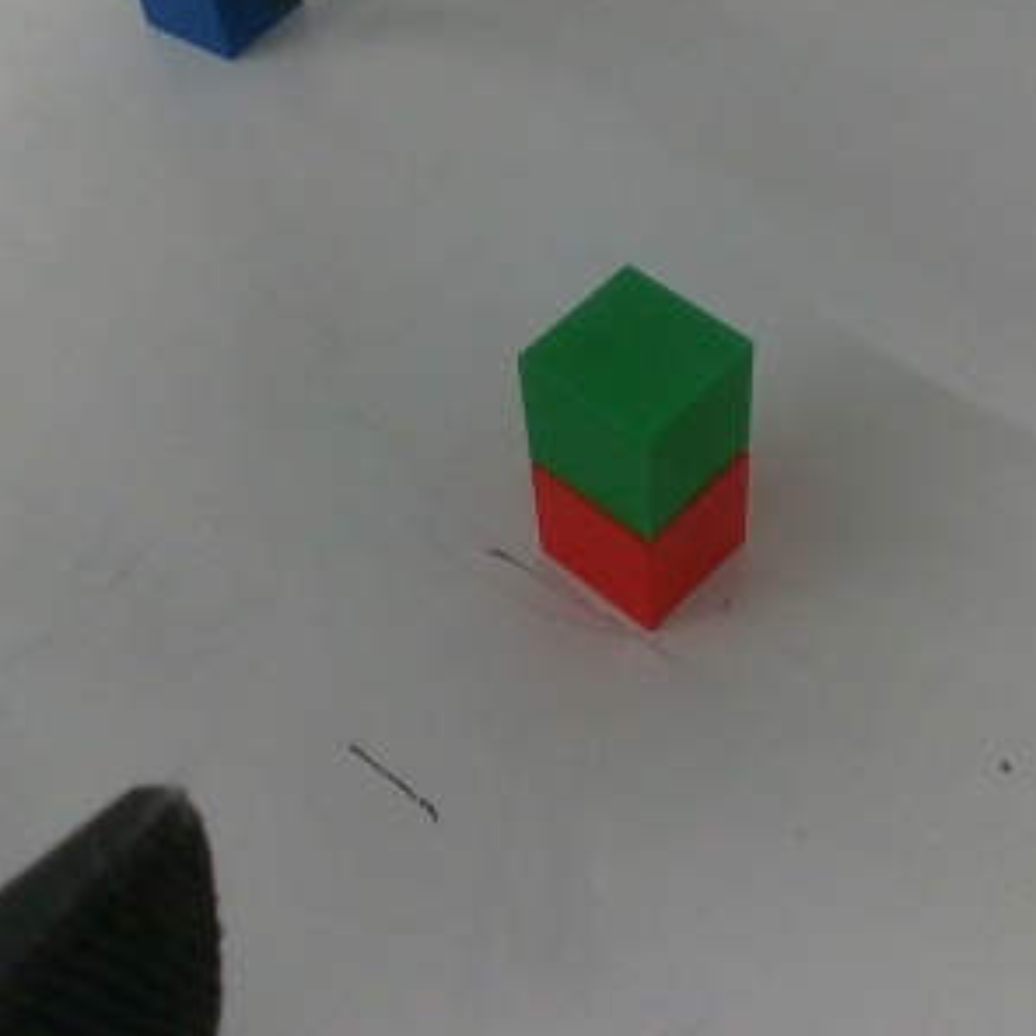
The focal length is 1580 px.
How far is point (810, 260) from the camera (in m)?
0.626
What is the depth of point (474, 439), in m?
0.579
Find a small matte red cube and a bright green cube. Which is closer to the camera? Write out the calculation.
Small matte red cube: at (649, 575), depth ≈ 49.8 cm
Bright green cube: at (638, 365), depth ≈ 45.0 cm
Comparison: 45.0 < 49.8
Closer to the camera: bright green cube
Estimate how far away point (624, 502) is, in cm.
47.5
